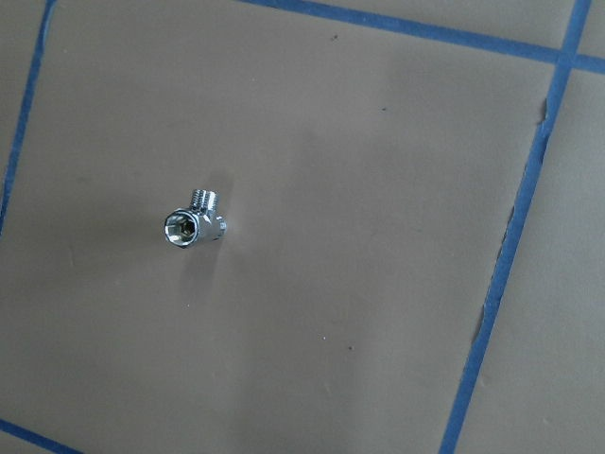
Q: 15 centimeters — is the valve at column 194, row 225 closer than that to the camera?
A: no
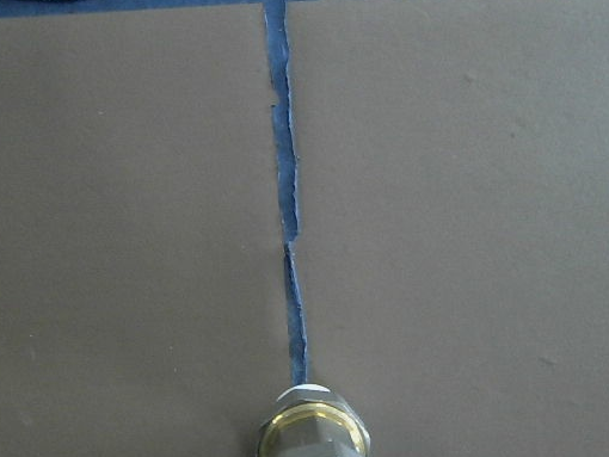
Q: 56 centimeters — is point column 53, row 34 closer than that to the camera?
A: yes
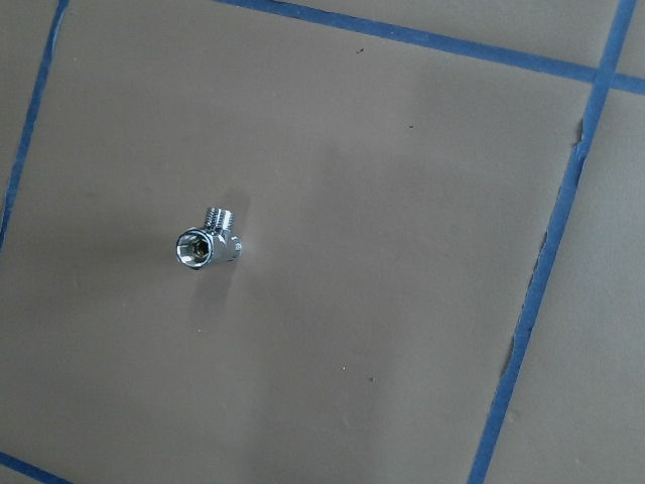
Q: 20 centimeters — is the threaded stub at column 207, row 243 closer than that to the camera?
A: no
